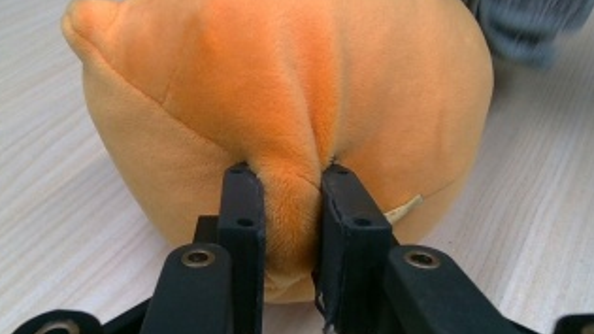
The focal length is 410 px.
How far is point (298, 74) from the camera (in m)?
0.089
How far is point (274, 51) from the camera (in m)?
0.090
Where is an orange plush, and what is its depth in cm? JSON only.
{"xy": [287, 59], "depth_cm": 9.1}
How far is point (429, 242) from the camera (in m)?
0.169
